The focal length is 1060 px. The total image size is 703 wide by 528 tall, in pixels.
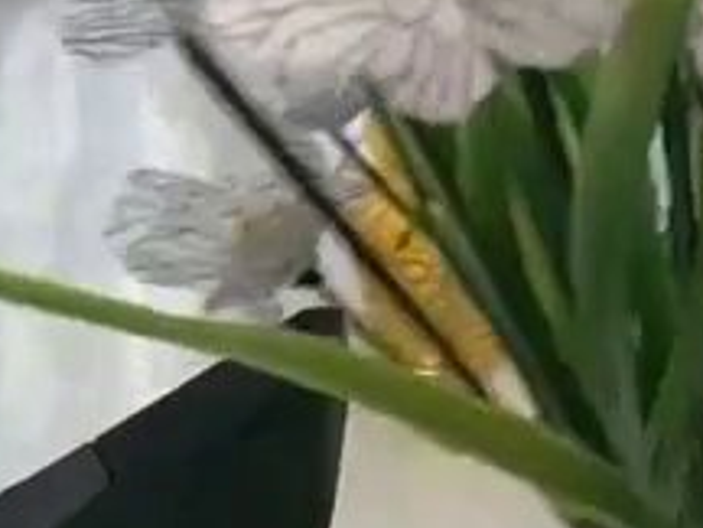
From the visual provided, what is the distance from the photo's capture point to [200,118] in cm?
51.0

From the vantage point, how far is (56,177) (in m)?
0.49

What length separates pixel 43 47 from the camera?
0.56m

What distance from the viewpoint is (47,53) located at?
0.56 m

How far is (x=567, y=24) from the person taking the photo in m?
0.07

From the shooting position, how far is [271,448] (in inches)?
3.28

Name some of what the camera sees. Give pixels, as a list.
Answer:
- green stems [610,308]

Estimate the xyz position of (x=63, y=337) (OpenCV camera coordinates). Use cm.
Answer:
(-10.7, 2.7, 43.4)

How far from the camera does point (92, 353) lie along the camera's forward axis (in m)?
0.43

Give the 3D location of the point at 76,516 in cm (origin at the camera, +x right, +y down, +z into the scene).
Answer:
(-1.6, 1.5, 6.9)

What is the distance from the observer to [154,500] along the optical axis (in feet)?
0.23
